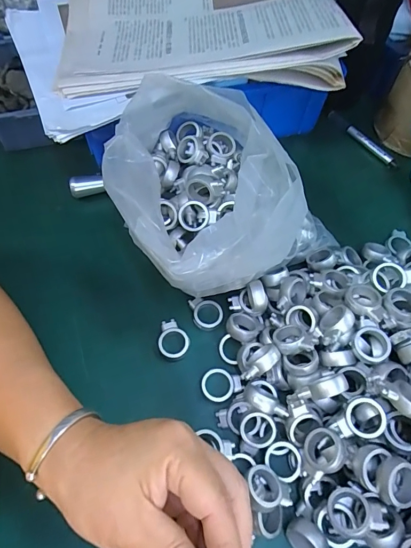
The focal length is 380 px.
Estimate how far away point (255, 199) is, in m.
0.271
